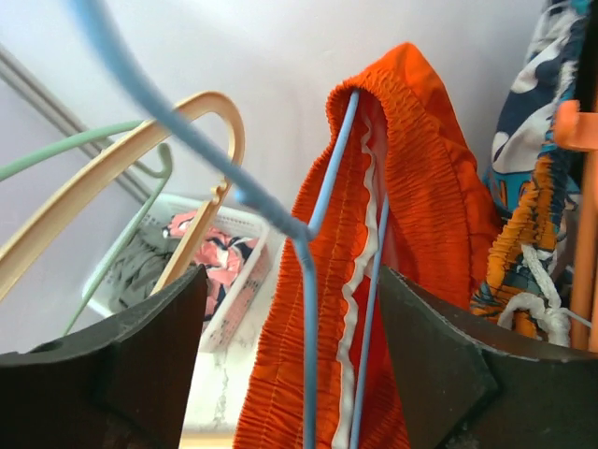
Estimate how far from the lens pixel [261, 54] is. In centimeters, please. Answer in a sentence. From the viewpoint of this photo, pixel [261, 54] is 43.6 cm away.
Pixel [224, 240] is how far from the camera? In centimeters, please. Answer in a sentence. The photo places pixel [224, 240] at a depth of 70.9 cm.
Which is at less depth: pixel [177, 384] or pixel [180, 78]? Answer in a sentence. Looking at pixel [177, 384] and pixel [180, 78], the camera sits closer to pixel [177, 384].
